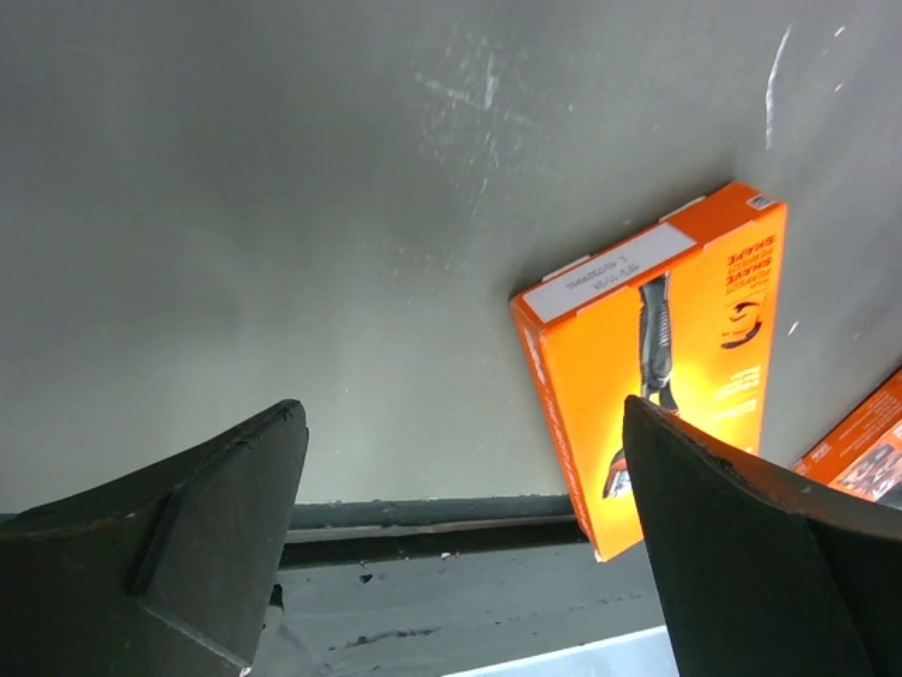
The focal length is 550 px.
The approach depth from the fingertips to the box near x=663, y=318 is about 5 cm.
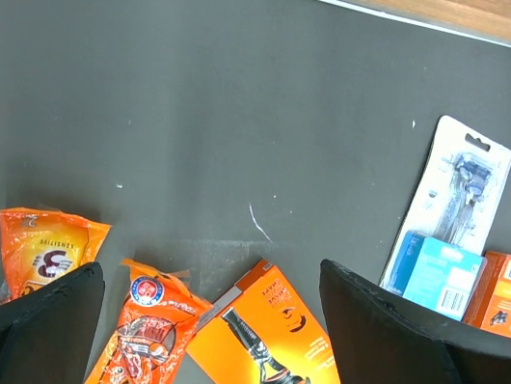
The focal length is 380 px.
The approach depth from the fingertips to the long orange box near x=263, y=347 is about 4 cm.
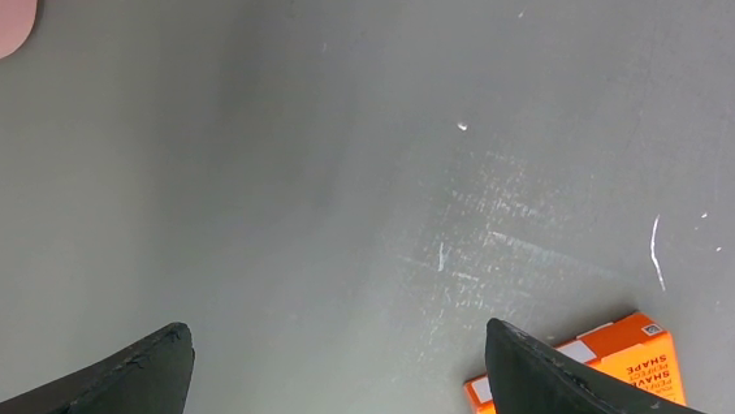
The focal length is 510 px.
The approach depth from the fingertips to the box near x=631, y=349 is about 5 cm.
